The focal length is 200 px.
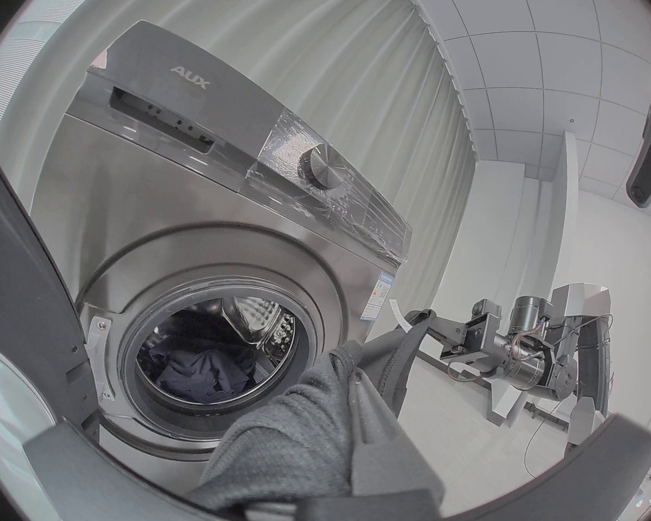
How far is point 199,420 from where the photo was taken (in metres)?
0.273

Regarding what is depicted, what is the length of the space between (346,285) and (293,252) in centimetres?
12.5

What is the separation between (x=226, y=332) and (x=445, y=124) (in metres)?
2.201

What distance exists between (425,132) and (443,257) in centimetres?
143.9

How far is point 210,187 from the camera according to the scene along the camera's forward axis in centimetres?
18.2

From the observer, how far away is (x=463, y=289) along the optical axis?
2.076 metres

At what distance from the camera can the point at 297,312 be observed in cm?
29.9

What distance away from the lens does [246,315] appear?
1.857ft

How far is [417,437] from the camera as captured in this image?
77.3 cm

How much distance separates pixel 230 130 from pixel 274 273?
0.180 m

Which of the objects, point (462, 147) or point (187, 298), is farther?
point (462, 147)

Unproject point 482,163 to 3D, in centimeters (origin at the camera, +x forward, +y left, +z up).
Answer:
(217.9, -221.7, 139.1)

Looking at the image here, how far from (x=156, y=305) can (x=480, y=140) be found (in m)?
3.208

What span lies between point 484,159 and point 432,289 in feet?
6.783

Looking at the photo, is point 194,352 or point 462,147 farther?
point 462,147

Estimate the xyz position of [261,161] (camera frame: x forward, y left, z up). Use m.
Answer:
(0.195, 0.069, 0.104)

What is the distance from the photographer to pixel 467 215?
2.214 meters

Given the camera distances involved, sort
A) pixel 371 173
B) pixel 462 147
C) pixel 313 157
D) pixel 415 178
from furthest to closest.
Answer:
pixel 462 147
pixel 415 178
pixel 371 173
pixel 313 157

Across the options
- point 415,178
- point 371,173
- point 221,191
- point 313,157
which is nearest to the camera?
point 221,191

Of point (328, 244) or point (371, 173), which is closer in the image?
point (328, 244)

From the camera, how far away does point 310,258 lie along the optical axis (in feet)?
0.944

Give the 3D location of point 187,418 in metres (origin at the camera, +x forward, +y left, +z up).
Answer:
(0.259, 0.255, -0.283)

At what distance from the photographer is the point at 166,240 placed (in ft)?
0.571
